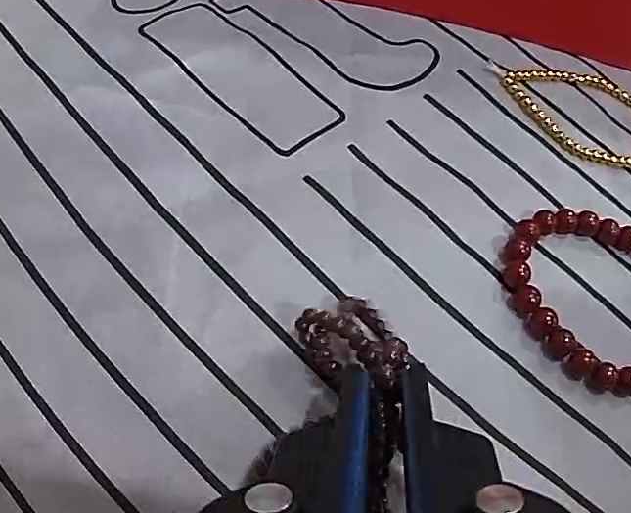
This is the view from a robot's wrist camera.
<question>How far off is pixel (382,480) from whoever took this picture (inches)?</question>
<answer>Roughly 5.0 inches.</answer>
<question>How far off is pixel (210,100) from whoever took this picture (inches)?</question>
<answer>Roughly 7.1 inches.</answer>
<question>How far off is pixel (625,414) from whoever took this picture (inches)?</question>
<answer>Roughly 5.7 inches.</answer>
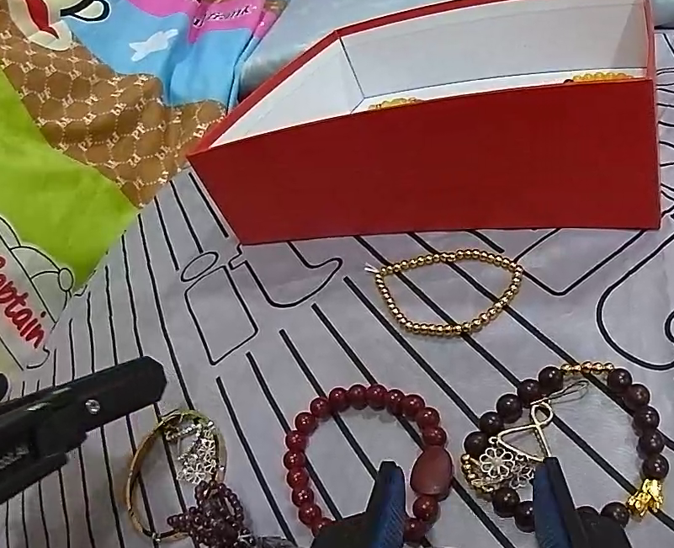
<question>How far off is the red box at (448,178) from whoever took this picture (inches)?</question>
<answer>Roughly 8.3 inches.</answer>
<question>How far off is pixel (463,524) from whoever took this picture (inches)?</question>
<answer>Roughly 5.3 inches.</answer>
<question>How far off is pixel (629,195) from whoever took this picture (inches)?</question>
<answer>Roughly 6.9 inches.</answer>
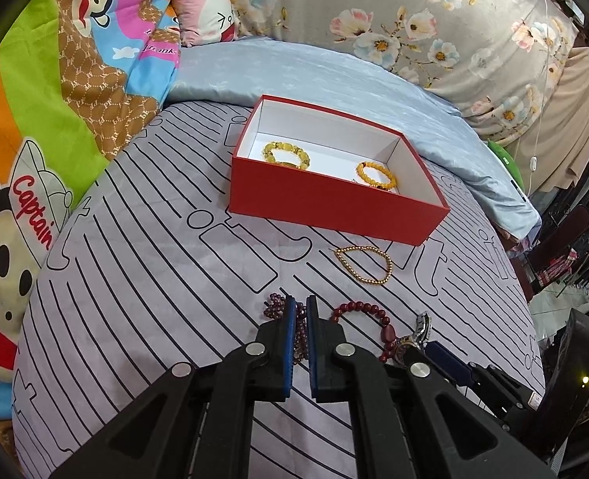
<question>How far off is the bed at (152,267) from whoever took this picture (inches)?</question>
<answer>Roughly 6.9 inches.</answer>
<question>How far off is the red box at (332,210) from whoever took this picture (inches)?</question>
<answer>Roughly 9.0 inches.</answer>
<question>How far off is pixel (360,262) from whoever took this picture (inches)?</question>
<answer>Roughly 9.2 inches.</answer>
